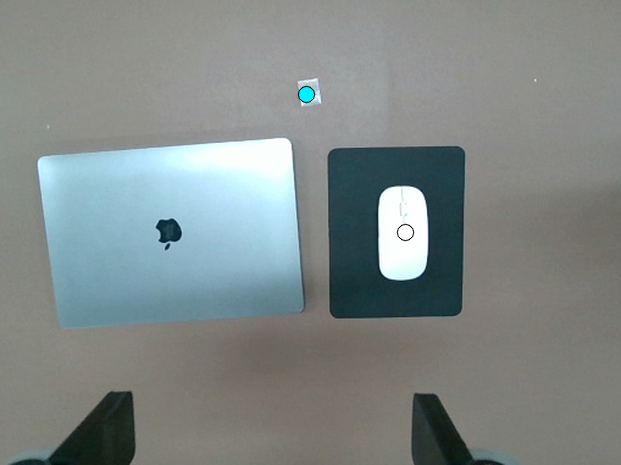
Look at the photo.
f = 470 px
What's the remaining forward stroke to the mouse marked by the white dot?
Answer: Approx. 410 millimetres.
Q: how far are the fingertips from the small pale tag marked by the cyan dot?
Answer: Approx. 446 millimetres.
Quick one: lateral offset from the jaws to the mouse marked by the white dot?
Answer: Right 132 millimetres.
